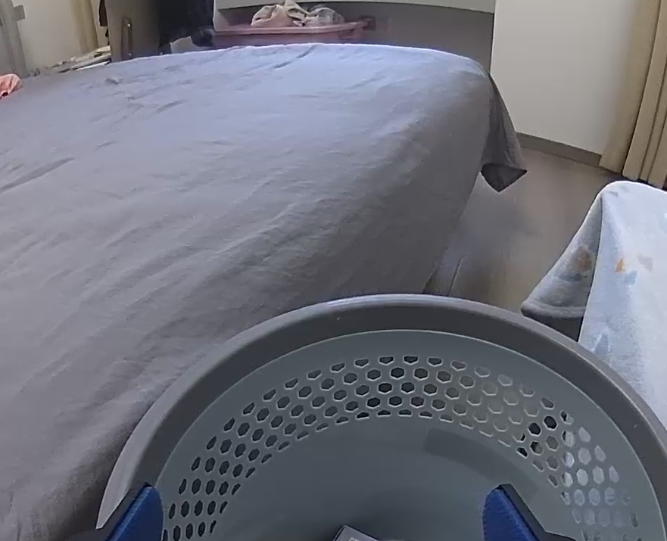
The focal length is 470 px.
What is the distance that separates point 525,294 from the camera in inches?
42.34

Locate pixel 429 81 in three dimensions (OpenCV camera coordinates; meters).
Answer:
(0.158, -0.323, 0.726)

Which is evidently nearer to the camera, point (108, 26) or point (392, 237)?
point (392, 237)

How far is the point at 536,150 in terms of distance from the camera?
1866 millimetres

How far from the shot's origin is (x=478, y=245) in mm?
1249

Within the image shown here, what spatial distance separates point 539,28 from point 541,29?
0.035 feet

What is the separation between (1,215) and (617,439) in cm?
52.3

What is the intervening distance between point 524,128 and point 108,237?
188.6 cm

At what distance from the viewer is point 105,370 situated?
0.723 feet

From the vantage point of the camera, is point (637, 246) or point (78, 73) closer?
point (637, 246)

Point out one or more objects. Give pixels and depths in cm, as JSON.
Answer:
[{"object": "chair", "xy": [156, 1], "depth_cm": 153.3}, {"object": "grey sheet", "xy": [96, 220], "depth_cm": 33.1}, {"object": "grey perforated waste basket", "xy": [406, 476], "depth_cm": 32.0}]

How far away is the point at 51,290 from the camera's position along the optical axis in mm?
263

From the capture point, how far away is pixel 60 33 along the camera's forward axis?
202.7 cm

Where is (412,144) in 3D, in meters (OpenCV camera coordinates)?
(0.094, -0.152, 0.539)

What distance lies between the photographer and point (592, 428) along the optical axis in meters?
0.21

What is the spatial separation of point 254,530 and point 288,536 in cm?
5.5

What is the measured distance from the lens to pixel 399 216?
0.51m

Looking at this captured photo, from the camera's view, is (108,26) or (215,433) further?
(108,26)
